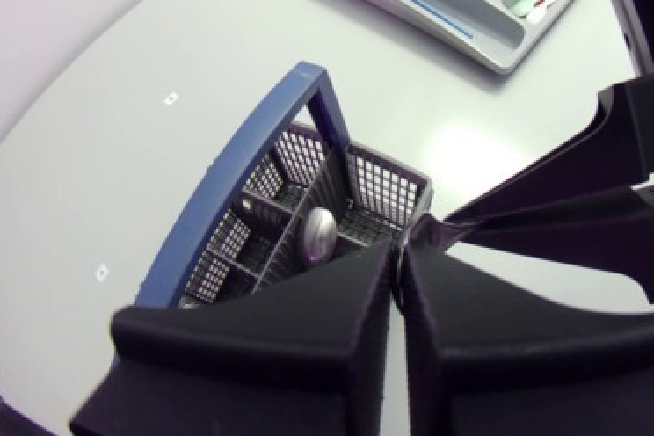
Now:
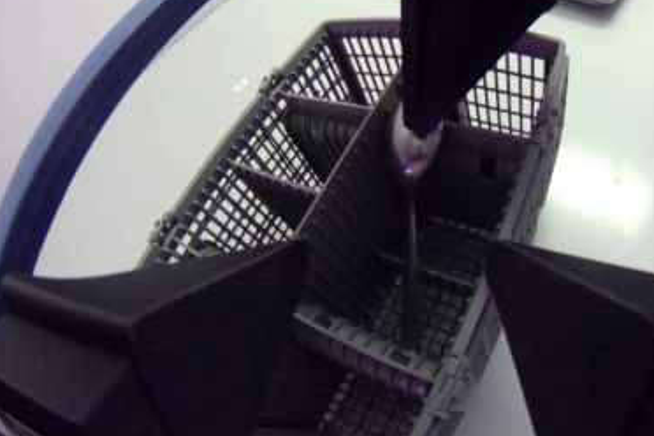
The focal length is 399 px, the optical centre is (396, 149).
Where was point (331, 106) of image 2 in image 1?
[259, 202]
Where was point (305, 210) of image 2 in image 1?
[241, 275]
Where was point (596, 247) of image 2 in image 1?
hidden
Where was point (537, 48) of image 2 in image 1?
[413, 180]
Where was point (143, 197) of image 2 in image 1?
[86, 204]
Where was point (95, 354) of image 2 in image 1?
on the gripper
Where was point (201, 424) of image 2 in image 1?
on the gripper
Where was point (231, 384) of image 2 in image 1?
on the gripper
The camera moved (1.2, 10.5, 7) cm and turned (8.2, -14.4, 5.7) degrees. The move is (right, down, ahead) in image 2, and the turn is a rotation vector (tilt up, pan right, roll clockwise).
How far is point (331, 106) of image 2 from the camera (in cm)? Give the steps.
Same point in image 1: (259, 202)
Lens distortion: small
Without the rotation = (259, 202) rotated by (-8.2, 14.4, -5.7) degrees = (370, 266)
Parallax in y = 266 - 106 = 160 px
Pixels from centre = 266 - 149 = 117 px
Depth = (focal length * move down - pixels from centre * move ahead) / parallax = (399 * 10.5 - 117 * 7) / 160 = (4189.5 - 819) / 160 = 3370.5 / 160 = 21.1 cm
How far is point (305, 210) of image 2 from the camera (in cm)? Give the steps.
Same point in image 1: (241, 275)
Lens distortion: too large to triangulate
Depth by eye ≈ 19.3 cm
